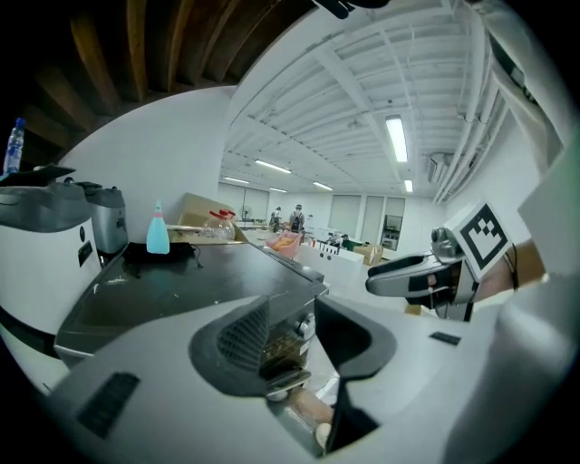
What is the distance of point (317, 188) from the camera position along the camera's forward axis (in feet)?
17.519

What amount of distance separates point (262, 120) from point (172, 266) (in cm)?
266.8

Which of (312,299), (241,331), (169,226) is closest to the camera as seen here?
(241,331)

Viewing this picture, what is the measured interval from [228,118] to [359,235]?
525.6 cm

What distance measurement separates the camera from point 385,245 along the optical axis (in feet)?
15.312

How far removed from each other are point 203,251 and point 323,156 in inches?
138.59

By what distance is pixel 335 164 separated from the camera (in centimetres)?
350.2

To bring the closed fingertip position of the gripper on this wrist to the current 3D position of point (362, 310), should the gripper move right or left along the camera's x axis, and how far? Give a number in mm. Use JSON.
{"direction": "right", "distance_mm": 31}

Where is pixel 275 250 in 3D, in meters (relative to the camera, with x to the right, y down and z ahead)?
(-0.333, 0.459, 3.026)

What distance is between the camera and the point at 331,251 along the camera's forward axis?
3082 mm

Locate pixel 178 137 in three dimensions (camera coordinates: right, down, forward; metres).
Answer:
(-1.101, -0.910, 0.950)

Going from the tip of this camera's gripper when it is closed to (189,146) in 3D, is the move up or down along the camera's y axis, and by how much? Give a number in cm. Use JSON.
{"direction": "up", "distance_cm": 90.8}

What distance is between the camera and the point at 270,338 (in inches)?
8.19

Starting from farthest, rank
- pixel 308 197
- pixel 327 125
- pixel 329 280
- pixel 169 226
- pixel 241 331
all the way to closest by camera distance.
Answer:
1. pixel 308 197
2. pixel 329 280
3. pixel 327 125
4. pixel 169 226
5. pixel 241 331

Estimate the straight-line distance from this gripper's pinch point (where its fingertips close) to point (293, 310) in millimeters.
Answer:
183

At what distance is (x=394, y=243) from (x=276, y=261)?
18.522 feet

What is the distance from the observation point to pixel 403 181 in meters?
3.063

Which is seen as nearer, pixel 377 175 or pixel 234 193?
pixel 377 175

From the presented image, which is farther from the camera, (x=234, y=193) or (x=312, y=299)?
(x=234, y=193)

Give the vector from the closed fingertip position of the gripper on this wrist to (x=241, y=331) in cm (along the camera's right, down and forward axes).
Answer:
(-3.7, 0.7, -4.2)

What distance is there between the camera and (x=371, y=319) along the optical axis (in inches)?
2.06

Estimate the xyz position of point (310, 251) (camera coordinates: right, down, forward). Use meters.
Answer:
(0.471, 0.515, 3.240)

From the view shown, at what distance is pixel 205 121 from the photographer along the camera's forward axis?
1.093 m

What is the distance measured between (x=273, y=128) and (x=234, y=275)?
2783 mm

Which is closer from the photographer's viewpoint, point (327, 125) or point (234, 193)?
point (327, 125)

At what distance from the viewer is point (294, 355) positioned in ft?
0.920

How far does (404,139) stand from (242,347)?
7.649ft
